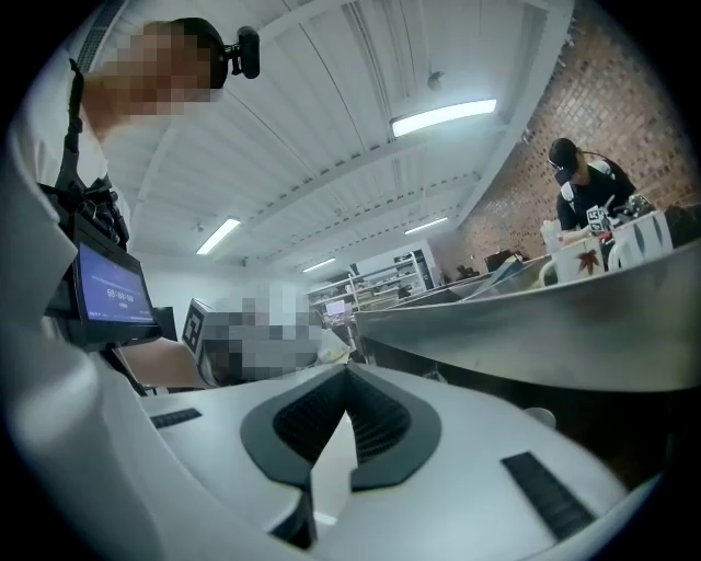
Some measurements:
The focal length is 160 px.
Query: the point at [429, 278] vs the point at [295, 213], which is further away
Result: the point at [429, 278]
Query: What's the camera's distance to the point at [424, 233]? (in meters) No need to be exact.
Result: 3.8 metres
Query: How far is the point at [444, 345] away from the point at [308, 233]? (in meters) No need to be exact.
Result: 3.6 metres
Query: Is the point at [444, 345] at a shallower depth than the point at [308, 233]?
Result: yep
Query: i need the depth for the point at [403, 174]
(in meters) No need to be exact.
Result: 2.2 metres
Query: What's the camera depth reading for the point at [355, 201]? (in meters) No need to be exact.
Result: 2.7 metres
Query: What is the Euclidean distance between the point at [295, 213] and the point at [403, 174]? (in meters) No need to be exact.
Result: 1.9 metres
